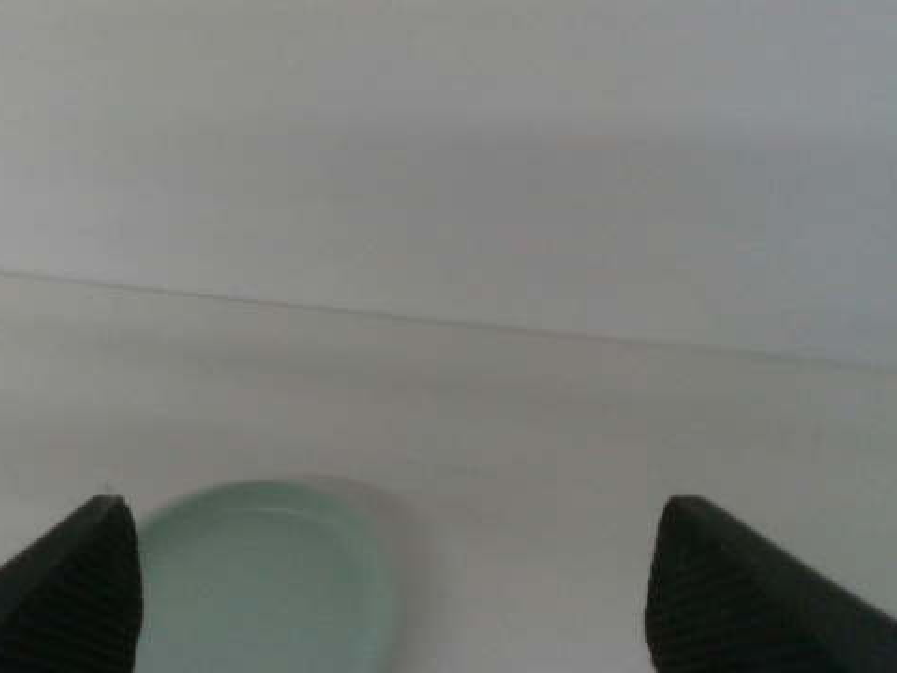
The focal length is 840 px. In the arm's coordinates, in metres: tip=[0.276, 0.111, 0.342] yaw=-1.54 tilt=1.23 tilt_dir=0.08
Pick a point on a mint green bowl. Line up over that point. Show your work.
Mint green bowl: at (270, 601)
Going straight down, the gripper lands: below the picture
Offset right in the picture: about -0.101 m
Offset up in the picture: about 0.213 m
Picture right, in the arm's axes = (cos(yaw), sin(yaw)) = (cos(-1.54), sin(-1.54)) = (0.031, -1.000)
Picture up, in the arm's axes = (-sin(yaw), cos(yaw)) = (1.000, 0.031)
Move = offset right * picture right + offset up * picture up = -0.101 * (0.031, -1.000) + 0.213 * (1.000, 0.031) = (0.210, 0.108) m
Target = tip + move = (0.276, 0.111) + (0.210, 0.108) = (0.486, 0.219) m
Length of the move = sqrt(0.210^2 + 0.108^2) = 0.236 m
Lined up to begin with (within 0.02 m)? 0.236 >= 0.02, so no
